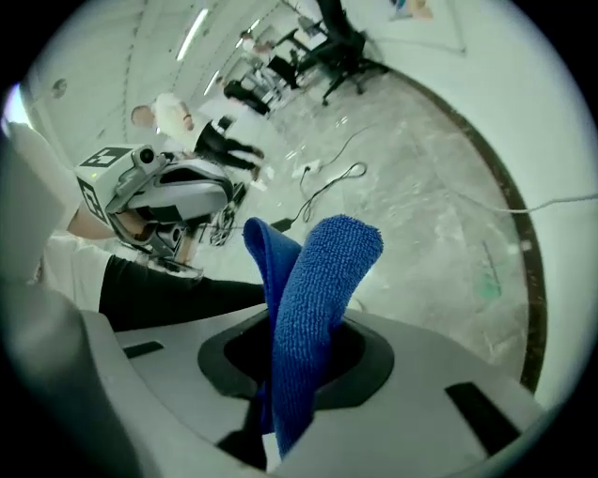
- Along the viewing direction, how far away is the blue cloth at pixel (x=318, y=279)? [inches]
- 2.6 inches.
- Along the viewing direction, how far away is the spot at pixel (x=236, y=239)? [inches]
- 56.5 inches.
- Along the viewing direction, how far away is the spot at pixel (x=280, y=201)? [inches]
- 40.5 inches.
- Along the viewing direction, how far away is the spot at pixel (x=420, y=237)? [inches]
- 15.0 inches.
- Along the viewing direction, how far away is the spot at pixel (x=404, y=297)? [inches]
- 14.4 inches.
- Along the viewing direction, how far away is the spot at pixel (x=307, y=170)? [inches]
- 35.9 inches.
